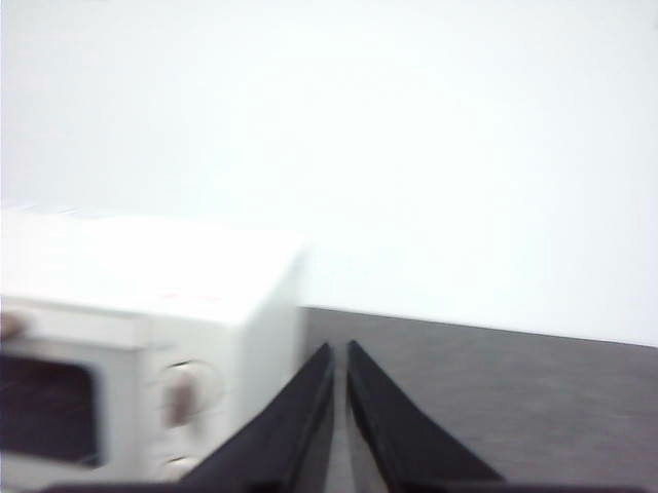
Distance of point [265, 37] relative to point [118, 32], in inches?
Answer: 9.0 in
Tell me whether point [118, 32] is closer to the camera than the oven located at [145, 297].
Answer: no
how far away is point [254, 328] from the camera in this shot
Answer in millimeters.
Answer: 323 mm
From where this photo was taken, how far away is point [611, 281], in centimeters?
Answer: 74.5 cm
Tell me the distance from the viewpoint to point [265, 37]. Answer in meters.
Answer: 0.696 m
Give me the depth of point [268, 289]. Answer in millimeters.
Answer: 352 mm
